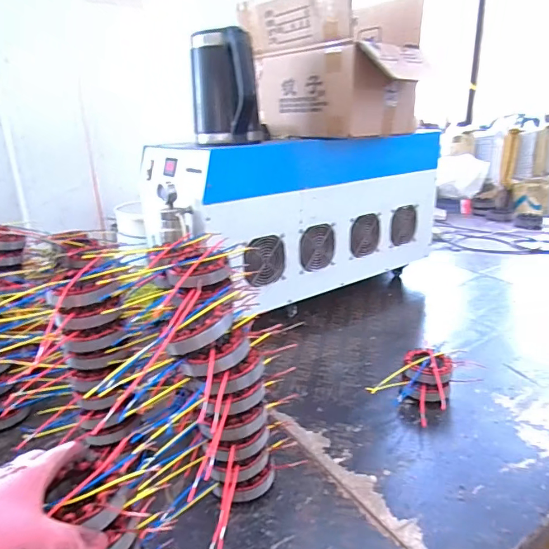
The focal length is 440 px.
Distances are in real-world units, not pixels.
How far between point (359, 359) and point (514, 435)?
31.2cm

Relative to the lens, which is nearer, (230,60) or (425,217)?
(230,60)

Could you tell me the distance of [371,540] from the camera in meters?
0.51

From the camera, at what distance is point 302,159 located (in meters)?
1.01

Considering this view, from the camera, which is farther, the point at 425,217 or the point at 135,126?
the point at 135,126

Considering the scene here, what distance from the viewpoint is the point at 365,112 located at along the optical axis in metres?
0.94

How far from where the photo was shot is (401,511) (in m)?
0.55

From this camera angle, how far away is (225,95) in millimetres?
893

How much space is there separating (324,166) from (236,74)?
0.31 meters

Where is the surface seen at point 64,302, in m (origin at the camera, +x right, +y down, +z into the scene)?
(-0.260, 0.034, 0.539)

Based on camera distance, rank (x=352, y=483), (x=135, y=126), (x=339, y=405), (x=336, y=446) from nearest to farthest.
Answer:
(x=352, y=483) < (x=336, y=446) < (x=339, y=405) < (x=135, y=126)

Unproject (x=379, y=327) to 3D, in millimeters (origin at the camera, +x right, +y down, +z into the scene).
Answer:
(253, 128, 1054)

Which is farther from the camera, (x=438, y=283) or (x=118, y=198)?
(x=118, y=198)

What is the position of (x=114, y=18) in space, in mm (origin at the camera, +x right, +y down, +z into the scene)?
(-537, -862, 1467)

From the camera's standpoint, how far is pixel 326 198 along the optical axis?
3.410 ft

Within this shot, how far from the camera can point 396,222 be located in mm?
1206

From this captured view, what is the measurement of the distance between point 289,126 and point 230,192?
0.868 ft

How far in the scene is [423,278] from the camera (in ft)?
4.58

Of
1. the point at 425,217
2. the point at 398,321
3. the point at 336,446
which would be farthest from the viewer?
the point at 425,217

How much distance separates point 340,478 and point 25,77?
151.5 centimetres

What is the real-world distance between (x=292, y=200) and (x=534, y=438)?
63.7 centimetres

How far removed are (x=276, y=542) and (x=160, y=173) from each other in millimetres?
814

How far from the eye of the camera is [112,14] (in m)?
1.46
